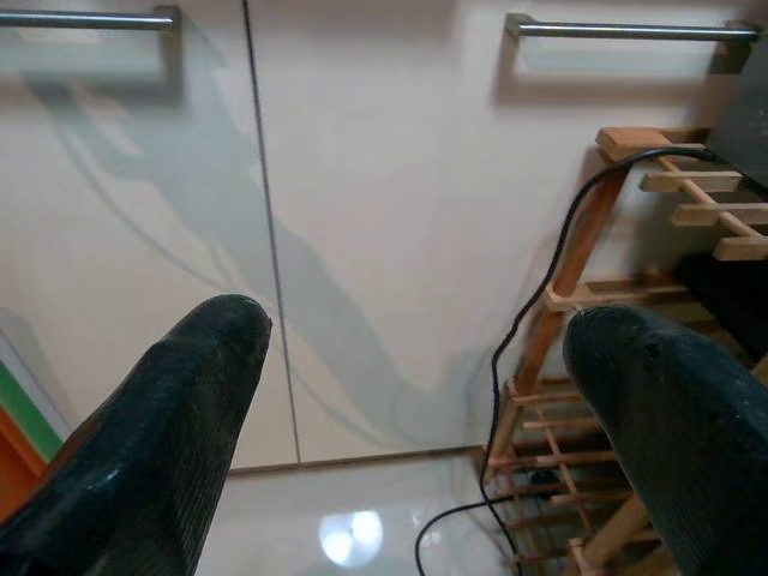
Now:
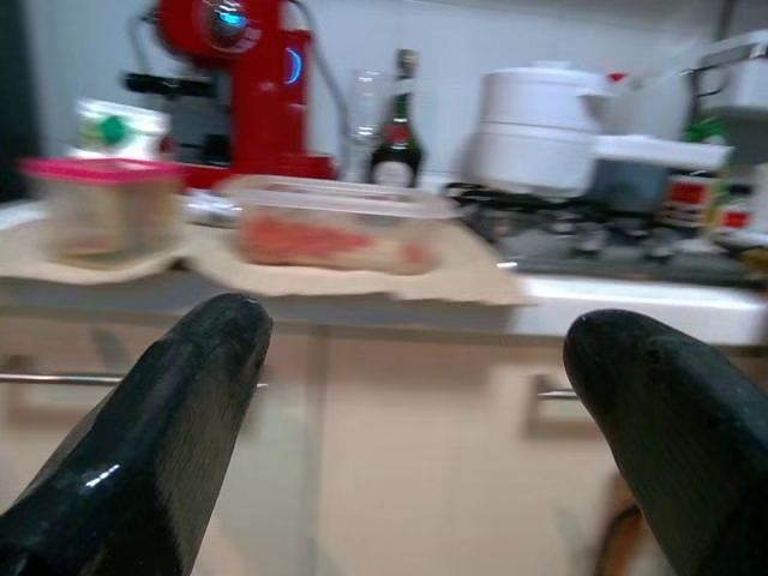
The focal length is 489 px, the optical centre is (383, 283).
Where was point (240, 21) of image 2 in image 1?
out of view
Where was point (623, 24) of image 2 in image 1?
out of view
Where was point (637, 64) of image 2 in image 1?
out of view
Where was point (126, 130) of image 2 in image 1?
out of view
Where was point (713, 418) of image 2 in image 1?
on the gripper
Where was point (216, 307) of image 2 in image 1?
on the gripper
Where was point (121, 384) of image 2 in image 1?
on the gripper
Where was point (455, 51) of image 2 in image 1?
out of view
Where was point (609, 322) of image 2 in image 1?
on the gripper
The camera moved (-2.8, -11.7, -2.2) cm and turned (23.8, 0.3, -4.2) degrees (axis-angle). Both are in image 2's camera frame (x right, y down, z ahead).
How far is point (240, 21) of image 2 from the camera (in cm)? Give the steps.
Same point in image 1: out of view, so can't triangulate
Estimated depth ≈ 62.3 cm
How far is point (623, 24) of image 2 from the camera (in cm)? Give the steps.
Same point in image 1: out of view, so can't triangulate
Estimated depth ≈ 84.8 cm
